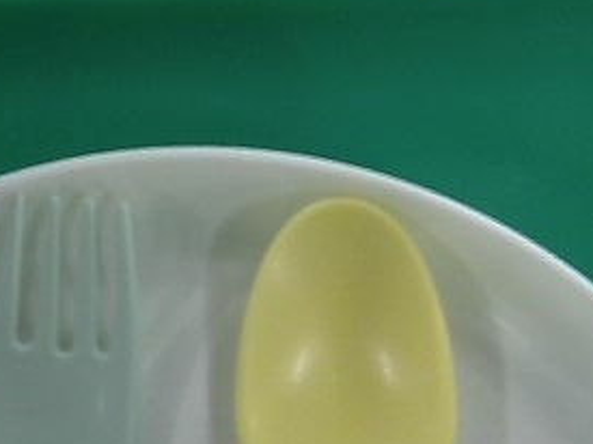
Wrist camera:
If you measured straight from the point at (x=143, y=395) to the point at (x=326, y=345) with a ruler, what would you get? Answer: 3.0 cm
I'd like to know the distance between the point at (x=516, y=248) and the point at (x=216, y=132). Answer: 5.3 cm
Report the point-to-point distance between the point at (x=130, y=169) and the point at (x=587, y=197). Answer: 7.8 cm
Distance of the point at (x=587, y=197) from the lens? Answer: 17.2 cm
